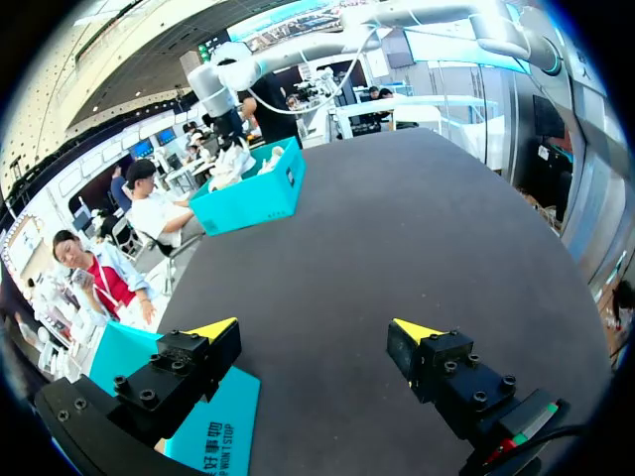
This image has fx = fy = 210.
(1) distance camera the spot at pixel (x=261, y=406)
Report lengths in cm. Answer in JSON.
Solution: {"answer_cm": 22.2}
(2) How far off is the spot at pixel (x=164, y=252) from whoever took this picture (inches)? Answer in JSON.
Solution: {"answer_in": 53.1}
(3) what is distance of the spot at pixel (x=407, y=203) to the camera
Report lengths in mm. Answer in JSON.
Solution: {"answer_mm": 458}
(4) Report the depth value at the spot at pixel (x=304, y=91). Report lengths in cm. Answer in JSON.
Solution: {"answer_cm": 291.0}
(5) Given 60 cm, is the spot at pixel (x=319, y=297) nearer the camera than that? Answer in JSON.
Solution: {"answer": true}
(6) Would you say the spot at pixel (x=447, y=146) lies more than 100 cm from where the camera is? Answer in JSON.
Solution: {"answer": false}
